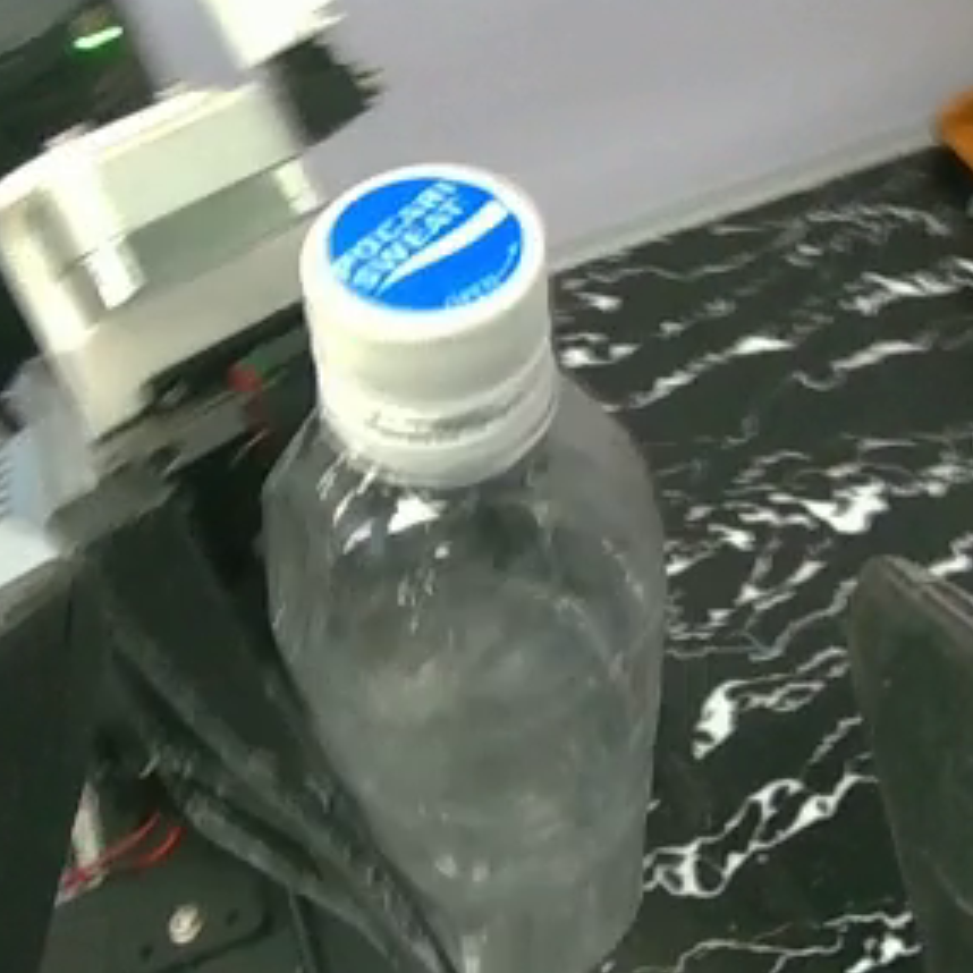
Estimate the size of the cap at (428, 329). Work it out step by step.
Real size ≈ 3.9 cm
Edges: (415, 167), (441, 482)
Size in pixels = sqrt((441 - 415)^2 + (482 - 167)^2) = 316 px
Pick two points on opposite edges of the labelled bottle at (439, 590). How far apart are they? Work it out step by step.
Real size ≈ 5.9 cm
Edges: (270, 590), (661, 590)
Size in pixels = 661 - 270 = 391 px
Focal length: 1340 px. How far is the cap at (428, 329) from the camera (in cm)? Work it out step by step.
Distance from the camera = focal length * real size / size in pixels = 1340 * 3.9 / 316 = 16.5 cm
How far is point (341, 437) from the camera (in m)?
0.17
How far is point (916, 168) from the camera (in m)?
0.86
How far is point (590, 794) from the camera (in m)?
0.22
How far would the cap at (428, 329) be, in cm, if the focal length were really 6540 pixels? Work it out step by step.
Distance from the camera = focal length * real size / size in pixels = 6540 * 3.9 / 316 = 80.7 cm
